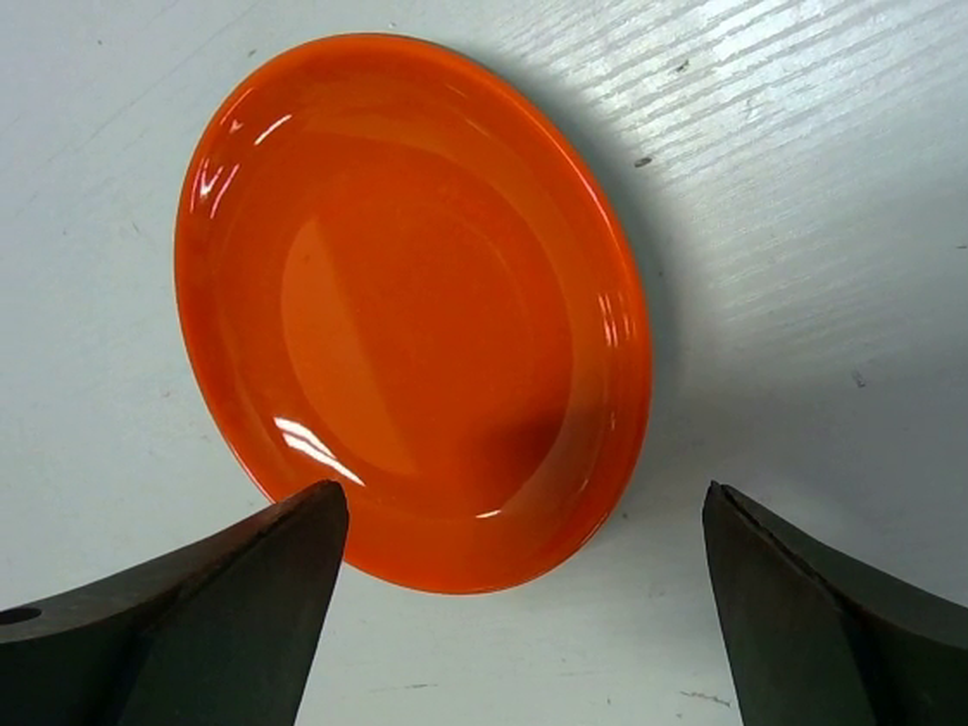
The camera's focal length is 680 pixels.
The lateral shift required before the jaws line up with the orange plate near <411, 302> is 3.5 cm left.
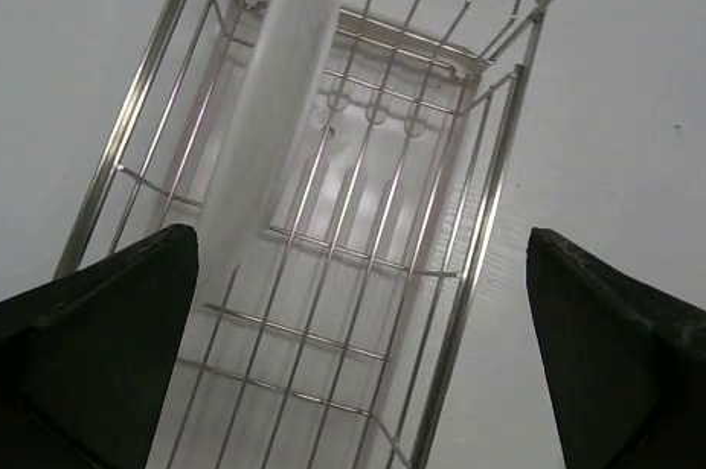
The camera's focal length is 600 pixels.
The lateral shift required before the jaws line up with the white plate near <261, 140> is 3.6 cm left.
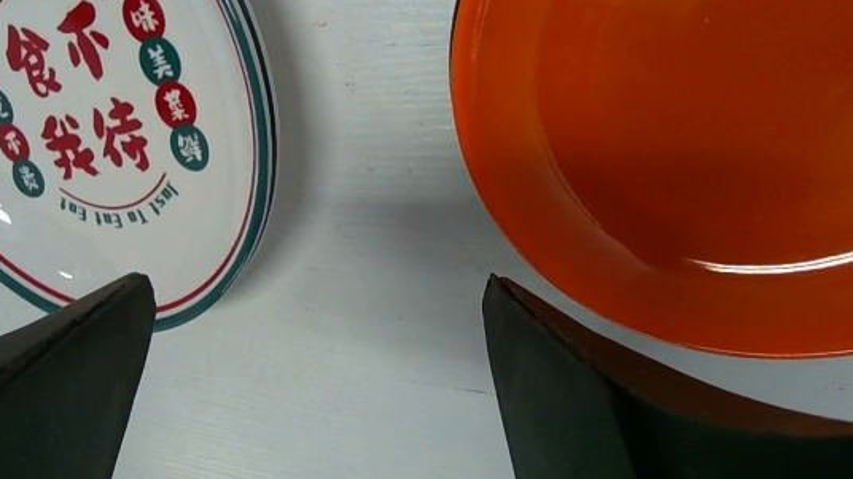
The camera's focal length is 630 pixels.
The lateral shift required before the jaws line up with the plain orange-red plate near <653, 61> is 8.8 cm right.
